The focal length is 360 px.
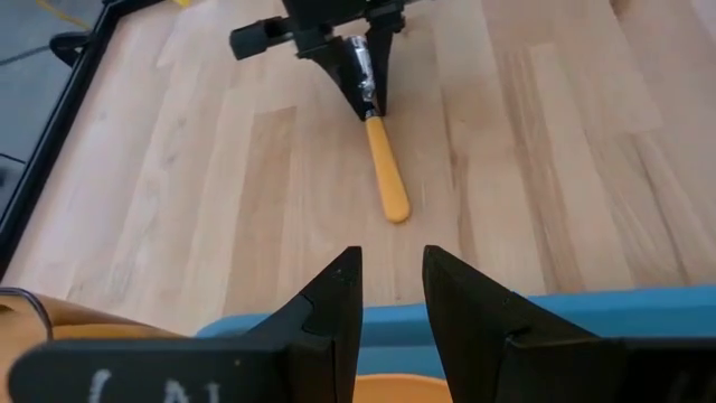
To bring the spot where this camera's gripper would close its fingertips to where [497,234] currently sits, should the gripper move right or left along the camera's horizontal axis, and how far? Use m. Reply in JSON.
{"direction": "right", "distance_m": 0.082}

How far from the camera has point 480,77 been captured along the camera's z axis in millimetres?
303

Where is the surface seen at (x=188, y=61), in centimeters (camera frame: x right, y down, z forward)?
(-22.3, -18.7, 46.5)

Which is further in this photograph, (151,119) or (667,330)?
(151,119)

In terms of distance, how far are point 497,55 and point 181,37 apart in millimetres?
425

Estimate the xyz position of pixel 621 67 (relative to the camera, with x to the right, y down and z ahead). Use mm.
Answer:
(193, -102, 266)

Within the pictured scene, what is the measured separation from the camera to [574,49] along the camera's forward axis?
28.5 centimetres

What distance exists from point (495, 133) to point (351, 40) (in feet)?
0.432

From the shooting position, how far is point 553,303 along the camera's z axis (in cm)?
19.7

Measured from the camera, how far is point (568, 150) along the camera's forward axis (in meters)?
0.252

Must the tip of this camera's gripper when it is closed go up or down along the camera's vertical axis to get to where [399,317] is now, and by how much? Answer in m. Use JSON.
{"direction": "down", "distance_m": 0.049}

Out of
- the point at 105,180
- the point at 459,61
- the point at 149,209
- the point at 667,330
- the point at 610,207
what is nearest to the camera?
the point at 667,330

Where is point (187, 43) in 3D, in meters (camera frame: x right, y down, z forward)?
(-0.235, -0.219, 0.485)

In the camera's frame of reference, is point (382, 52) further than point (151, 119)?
No

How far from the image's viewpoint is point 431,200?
10.64 inches

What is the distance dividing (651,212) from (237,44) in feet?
1.041

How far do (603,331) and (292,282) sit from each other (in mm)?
203

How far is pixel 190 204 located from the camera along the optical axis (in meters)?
0.353

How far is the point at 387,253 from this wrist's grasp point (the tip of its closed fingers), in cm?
15.5

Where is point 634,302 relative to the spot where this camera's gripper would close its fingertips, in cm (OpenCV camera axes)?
(13.1, 3.1, 7.5)

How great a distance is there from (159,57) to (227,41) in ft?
0.381

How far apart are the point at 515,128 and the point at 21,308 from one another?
0.294m

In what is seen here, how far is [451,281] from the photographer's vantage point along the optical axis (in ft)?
0.267

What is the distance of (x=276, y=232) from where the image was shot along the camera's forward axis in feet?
0.998

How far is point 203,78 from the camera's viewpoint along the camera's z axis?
438 mm

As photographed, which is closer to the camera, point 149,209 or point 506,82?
point 506,82

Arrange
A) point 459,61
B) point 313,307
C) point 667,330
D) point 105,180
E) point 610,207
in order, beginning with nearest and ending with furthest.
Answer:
point 313,307, point 667,330, point 610,207, point 459,61, point 105,180
